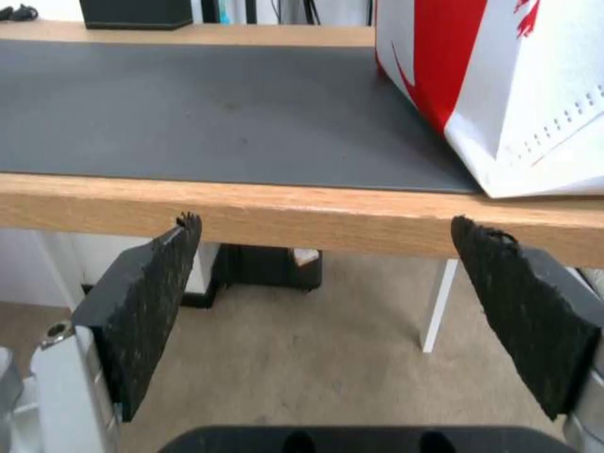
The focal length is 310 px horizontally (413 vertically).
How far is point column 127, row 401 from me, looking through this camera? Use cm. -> Point column 127, row 401 sits about 8.0 centimetres away.
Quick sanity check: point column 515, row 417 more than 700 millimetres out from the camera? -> yes
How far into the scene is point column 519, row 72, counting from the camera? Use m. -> The camera is 0.168 metres from point column 519, row 72.
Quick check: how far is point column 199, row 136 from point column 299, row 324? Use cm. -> It comes to 98.8 centimetres.
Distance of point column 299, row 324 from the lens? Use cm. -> Maybe 119.0 centimetres.
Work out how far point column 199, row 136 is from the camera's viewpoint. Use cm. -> It's about 26.8 centimetres away.
